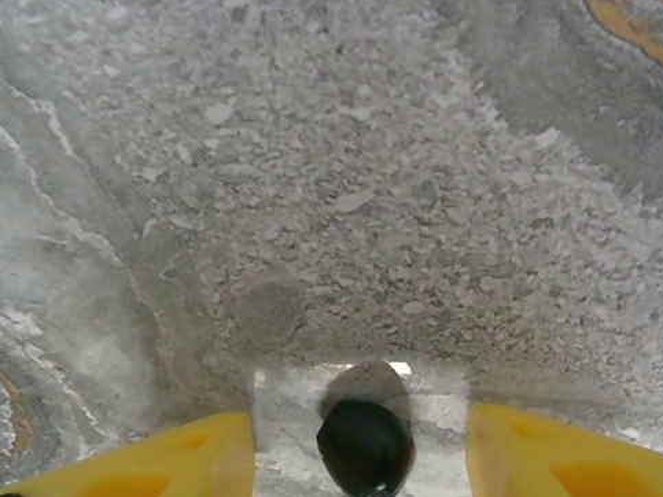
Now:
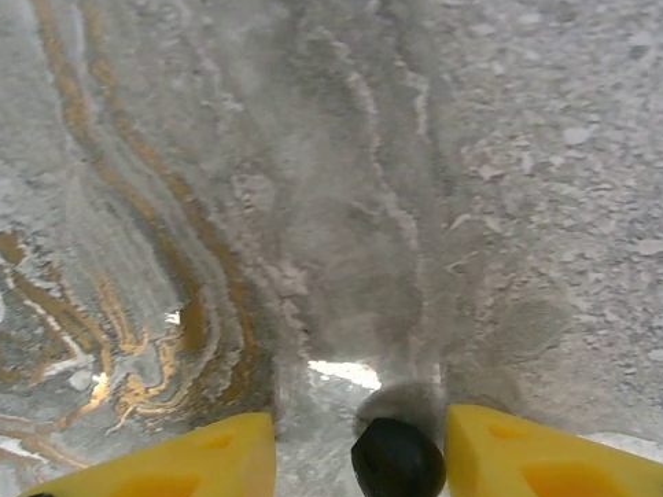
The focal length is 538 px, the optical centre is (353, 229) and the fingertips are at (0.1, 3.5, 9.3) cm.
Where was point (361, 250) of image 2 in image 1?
[71, 280]
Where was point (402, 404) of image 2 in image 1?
[184, 415]
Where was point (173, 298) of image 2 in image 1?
out of view
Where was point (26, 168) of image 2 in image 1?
out of view
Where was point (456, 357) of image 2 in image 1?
[211, 359]
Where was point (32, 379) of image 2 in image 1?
out of view
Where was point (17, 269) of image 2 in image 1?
out of view
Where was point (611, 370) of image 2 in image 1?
[371, 334]
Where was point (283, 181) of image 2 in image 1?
out of view
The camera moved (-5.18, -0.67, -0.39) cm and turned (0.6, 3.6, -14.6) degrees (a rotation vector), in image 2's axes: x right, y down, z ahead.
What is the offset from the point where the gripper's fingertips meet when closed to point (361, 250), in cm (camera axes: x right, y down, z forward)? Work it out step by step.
Same point in image 1: (71, 280)
Lens distortion: small
With the camera's turn undone = (71, 280) rotated by (-0.6, -3.6, 14.6) degrees = (22, 208)
Disparity in x = 22 - 361 = -339 px
Pixels from centre = 22 - 353 = -331 px
Depth = (focal length * move right - pixels from centre * move ahead) / disparity = (538 * (-5.18) - (-331) * (-0.39)) / (-339) = (-2786.84 - 129.09) / (-339) = -2915.93 / (-339) = 8.6 cm
Right of the camera = (x - centre x) * depth / focal length = (361 - 353) * 8.6 / 538 = 0.1 cm
Down from the camera = (y - centre y) * depth / focal length = (250 - 229) * 8.6 / 538 = 0.3 cm
From the fingertips = (right, down, depth) - fingertips = (0.1, 0.3, 8.6) - (0.1, 3.5, 9.3) = (0.0, -3.2, -0.7) cm
Between the fingers? no
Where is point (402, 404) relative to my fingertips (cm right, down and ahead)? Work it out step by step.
Same point in image 1: (184, 415)
Lens distortion: small
With the camera's turn undone = (184, 415) rotated by (-0.6, -3.6, 14.6) degrees = (102, 372)
Disparity in x = 102 - 402 = -300 px
Pixels from centre = 102 - 353 = -251 px
Depth = (focal length * move right - pixels from centre * move ahead) / disparity = (538 * (-5.18) - (-251) * (-0.39)) / (-300) = (-2786.84 - 97.89) / (-300) = -2884.73 / (-300) = 9.6 cm
Right of the camera = (x - centre x) * depth / focal length = (402 - 353) * 9.6 / 538 = 0.9 cm
Down from the camera = (y - centre y) * depth / focal length = (404 - 229) * 9.6 / 538 = 3.1 cm
From the fingertips = (right, down, depth) - fingertips = (0.9, 3.1, 9.6) - (0.1, 3.5, 9.3) = (0.8, -0.4, 0.3) cm
Between the fingers? yes
